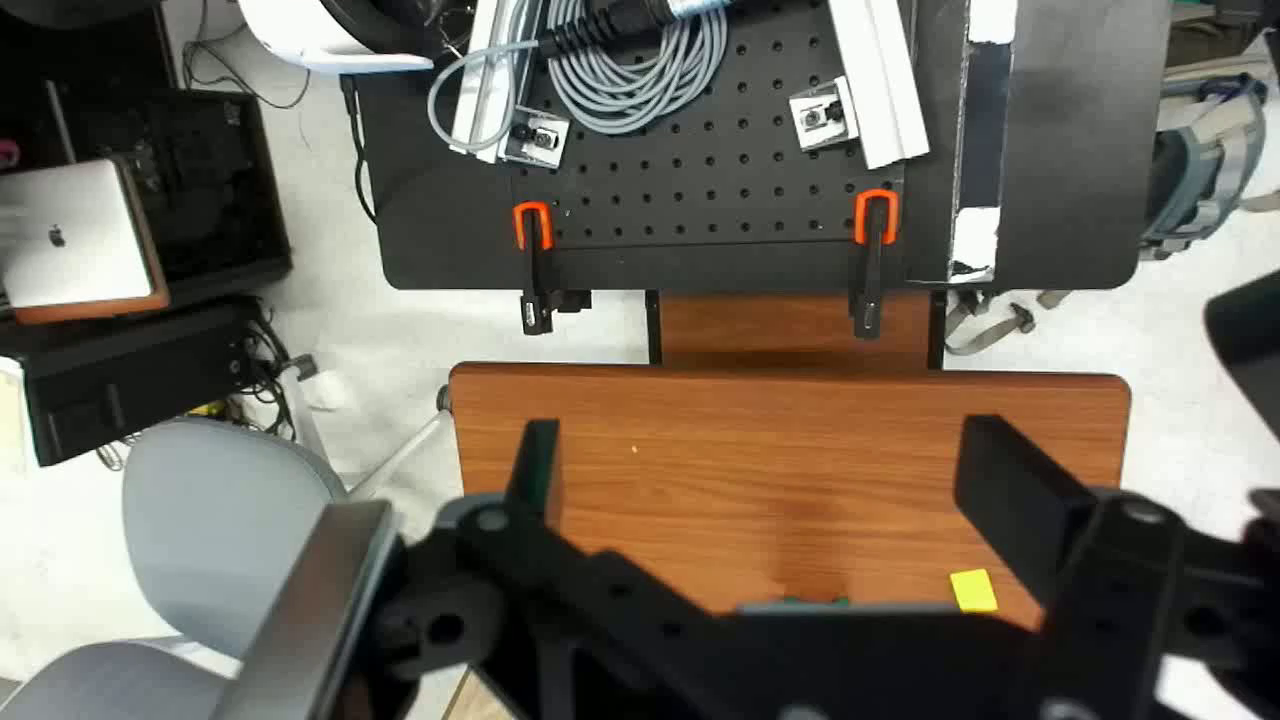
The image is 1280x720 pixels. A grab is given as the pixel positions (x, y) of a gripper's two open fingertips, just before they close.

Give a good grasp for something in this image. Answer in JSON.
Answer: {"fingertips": [[512, 266], [566, 265]]}

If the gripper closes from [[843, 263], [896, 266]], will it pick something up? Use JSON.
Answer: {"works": true}

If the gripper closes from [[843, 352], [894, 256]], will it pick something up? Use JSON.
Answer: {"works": false, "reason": "slips"}

